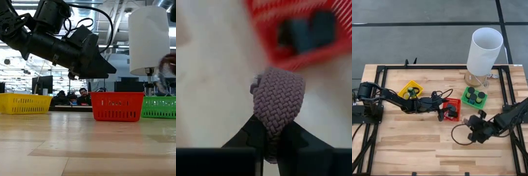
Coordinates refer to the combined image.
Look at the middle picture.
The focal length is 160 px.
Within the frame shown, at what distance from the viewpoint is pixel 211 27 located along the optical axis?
241mm

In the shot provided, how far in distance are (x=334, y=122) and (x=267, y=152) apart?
0.452 ft

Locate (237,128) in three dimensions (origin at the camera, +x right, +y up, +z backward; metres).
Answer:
(-0.033, -0.050, -0.193)

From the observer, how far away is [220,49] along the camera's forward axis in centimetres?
22.9

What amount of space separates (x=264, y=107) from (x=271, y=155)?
0.027 metres

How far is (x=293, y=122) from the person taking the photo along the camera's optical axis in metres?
0.084

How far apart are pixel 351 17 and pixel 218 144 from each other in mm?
244

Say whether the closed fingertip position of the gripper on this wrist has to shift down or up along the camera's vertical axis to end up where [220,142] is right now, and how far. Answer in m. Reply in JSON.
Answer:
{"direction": "down", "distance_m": 0.047}

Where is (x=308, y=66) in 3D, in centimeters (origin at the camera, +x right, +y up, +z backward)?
(5.9, 2.9, -21.9)

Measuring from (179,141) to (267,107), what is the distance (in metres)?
0.158

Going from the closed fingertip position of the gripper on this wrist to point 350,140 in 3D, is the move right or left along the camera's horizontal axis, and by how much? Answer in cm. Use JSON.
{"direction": "right", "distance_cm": 9.6}

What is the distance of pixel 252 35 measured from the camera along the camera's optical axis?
0.775 ft

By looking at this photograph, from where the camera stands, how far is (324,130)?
7.59 inches

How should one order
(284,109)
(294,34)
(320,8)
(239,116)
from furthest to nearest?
(320,8), (294,34), (239,116), (284,109)

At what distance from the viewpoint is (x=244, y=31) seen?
239 mm

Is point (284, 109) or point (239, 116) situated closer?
point (284, 109)

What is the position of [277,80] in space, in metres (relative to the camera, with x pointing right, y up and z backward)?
(0.008, 0.004, -0.094)

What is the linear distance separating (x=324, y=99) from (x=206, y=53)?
0.174 m

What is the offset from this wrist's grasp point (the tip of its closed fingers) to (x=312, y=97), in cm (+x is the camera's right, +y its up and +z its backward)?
(5.8, 0.7, -9.6)

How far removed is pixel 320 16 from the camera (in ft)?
0.739

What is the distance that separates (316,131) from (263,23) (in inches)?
6.61

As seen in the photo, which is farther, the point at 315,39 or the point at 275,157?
the point at 315,39

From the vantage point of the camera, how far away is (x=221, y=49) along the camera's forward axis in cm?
22.9

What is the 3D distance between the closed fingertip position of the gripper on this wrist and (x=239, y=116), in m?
0.096

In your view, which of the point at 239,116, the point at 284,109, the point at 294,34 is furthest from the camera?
the point at 294,34

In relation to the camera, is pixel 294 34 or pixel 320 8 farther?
pixel 320 8

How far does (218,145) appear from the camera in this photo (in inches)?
7.35
